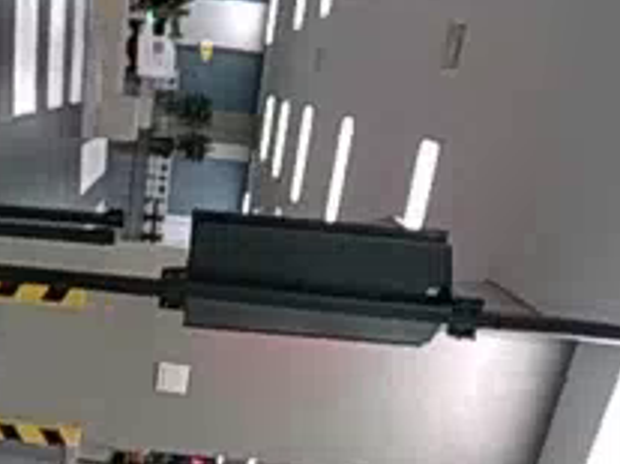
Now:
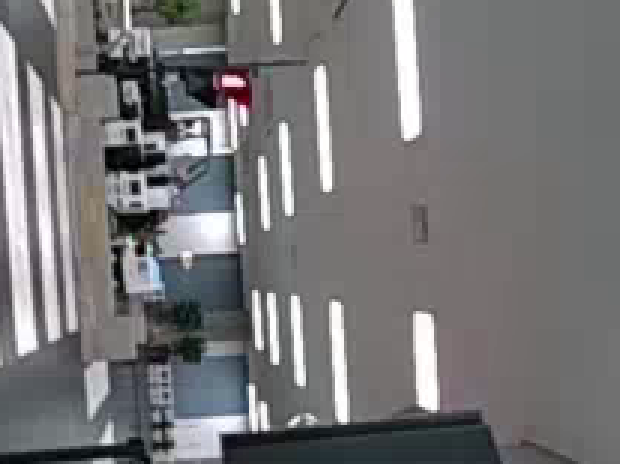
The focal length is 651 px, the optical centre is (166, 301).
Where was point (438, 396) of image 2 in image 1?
[420, 224]
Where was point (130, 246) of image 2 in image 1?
[149, 22]
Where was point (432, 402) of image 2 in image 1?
[411, 225]
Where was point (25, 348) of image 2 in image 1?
[22, 108]
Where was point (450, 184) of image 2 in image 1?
[498, 3]
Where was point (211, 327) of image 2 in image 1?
[219, 127]
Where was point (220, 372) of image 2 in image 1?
[220, 175]
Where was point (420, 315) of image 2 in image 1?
[428, 144]
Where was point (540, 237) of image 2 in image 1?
[570, 76]
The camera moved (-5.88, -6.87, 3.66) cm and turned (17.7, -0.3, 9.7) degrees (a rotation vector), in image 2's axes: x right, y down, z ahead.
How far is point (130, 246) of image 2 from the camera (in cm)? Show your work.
In image 1: (149, 22)
Lens distortion: small
Corrected for the turn = (149, 22) rotated by (-17.7, 0.3, -9.7) degrees = (127, 243)
Shift in x = 127 - 130 = -3 px, too small to triangulate
Estimated depth ~ 881.0 cm
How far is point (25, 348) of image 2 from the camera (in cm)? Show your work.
In image 1: (22, 108)
Lens distortion: small
Corrected for the turn = (22, 108) rotated by (-17.7, 0.3, -9.7) degrees = (18, 339)
Shift in y = 339 - 348 = -9 px, too small to triangulate
Estimated depth ~ 426.3 cm
